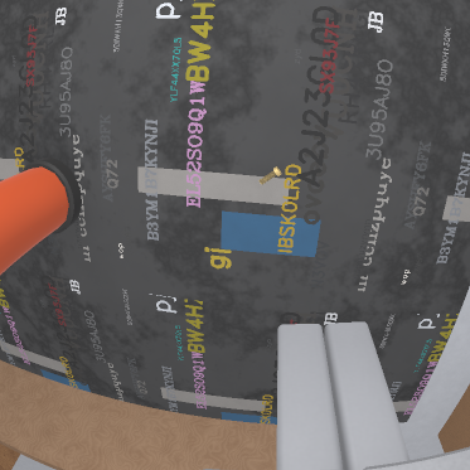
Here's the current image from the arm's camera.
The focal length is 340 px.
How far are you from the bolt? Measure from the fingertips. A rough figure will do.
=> 261 mm
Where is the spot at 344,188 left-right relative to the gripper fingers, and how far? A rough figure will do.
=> 55 mm to the right
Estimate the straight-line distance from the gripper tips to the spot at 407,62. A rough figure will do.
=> 305 mm
